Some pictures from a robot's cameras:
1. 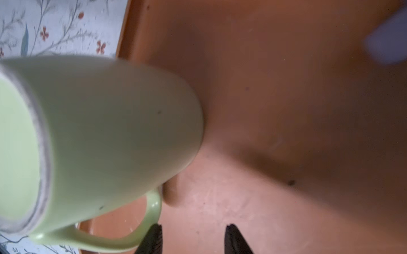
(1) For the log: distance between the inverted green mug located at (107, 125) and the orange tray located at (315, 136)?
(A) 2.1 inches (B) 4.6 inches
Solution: (B) 4.6 inches
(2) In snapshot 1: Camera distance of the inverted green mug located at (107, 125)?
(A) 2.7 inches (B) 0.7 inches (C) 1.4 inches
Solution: (A) 2.7 inches
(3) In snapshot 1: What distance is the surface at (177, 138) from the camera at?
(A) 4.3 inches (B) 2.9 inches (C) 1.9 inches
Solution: (A) 4.3 inches
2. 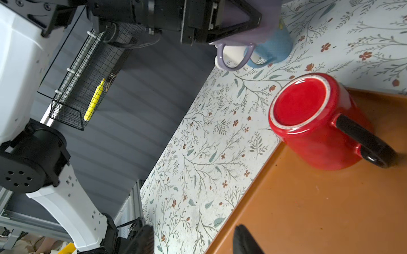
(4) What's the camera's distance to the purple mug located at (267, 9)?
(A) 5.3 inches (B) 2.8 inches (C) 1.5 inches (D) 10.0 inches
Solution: (D) 10.0 inches
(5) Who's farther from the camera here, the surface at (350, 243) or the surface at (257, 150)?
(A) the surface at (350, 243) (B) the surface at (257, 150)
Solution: (B) the surface at (257, 150)
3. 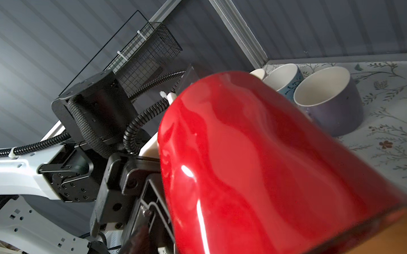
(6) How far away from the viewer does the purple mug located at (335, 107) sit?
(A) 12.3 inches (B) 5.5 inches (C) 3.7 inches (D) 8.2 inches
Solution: (A) 12.3 inches
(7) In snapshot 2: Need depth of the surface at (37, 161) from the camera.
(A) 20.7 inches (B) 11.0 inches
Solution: (B) 11.0 inches
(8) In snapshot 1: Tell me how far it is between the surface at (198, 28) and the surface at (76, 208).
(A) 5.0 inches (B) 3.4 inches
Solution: (A) 5.0 inches
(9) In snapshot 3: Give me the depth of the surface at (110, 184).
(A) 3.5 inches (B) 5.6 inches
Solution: (B) 5.6 inches
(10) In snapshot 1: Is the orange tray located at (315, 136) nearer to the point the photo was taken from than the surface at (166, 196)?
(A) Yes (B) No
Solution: (A) Yes
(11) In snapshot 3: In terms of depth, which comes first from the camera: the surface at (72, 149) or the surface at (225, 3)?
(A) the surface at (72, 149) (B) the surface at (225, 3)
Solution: (A) the surface at (72, 149)
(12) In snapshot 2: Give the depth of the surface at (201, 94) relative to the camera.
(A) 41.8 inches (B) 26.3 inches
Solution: (B) 26.3 inches
